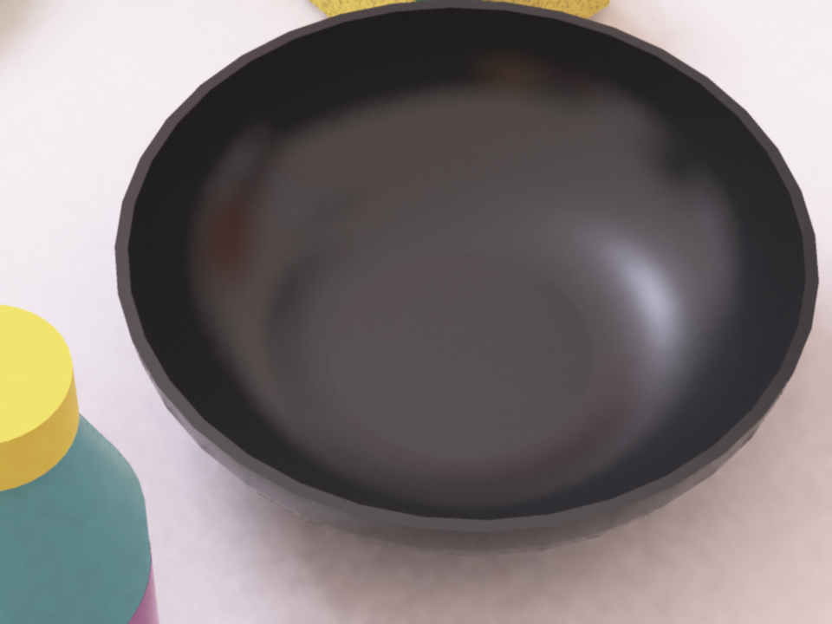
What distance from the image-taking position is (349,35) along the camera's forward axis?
1.976 ft

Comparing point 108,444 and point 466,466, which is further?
point 466,466

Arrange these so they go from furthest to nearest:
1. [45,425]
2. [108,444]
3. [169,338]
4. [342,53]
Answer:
1. [342,53]
2. [169,338]
3. [108,444]
4. [45,425]

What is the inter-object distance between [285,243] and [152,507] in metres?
0.079

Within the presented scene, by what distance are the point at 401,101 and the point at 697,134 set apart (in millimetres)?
76

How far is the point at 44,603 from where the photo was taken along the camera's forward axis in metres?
0.420

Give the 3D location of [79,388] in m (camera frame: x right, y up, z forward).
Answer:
(-0.081, -0.018, 0.581)

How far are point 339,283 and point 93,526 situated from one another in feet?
0.609

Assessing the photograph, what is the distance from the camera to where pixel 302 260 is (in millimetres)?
600

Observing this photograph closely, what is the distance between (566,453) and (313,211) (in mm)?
93

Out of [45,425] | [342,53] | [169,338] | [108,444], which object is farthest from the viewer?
[342,53]

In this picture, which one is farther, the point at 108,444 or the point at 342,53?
the point at 342,53

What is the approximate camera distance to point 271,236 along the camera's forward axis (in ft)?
1.963

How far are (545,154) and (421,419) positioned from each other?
0.273 feet

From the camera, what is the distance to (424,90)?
2.013ft

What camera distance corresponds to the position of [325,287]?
1.958 feet

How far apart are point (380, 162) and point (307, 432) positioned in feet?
0.266

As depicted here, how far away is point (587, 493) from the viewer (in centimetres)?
55.2

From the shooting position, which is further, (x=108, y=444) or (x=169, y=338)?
(x=169, y=338)

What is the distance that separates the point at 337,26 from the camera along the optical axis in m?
0.599

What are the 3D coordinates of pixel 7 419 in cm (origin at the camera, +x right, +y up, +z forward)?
(-6.7, -1.8, 39.8)

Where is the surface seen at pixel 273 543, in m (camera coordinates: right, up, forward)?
(-0.032, -0.053, 0.554)

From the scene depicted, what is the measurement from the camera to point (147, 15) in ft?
2.176
